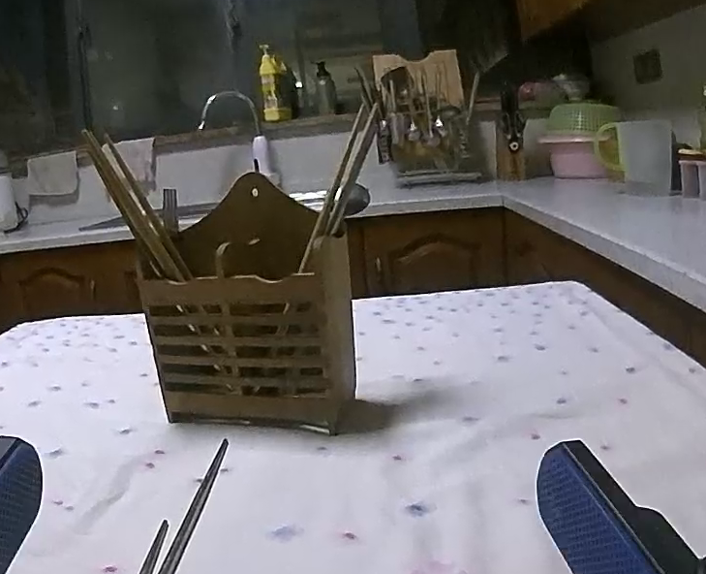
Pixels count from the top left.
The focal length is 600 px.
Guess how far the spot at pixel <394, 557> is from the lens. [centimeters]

That's 27.2 centimeters.

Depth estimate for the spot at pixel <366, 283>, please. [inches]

Estimated at 58.5 inches.

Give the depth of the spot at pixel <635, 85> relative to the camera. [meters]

About 1.652 meters.

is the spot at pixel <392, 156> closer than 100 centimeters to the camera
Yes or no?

no

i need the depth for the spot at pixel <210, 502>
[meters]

About 0.332 meters.

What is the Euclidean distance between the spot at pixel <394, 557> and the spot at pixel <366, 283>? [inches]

The distance is about 48.1 inches.

